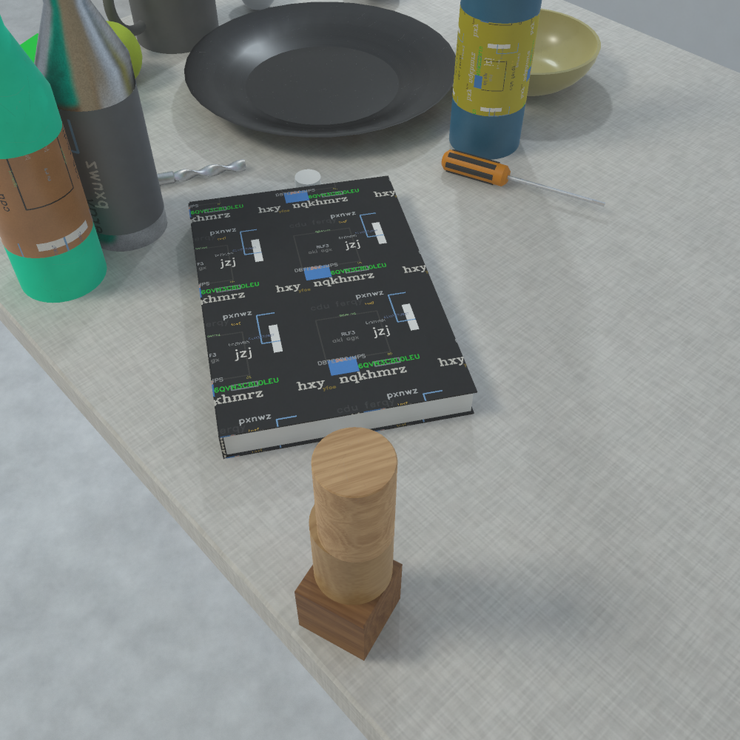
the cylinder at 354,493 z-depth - 0.306 metres
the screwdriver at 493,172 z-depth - 0.642 metres
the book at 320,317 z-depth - 0.524 metres
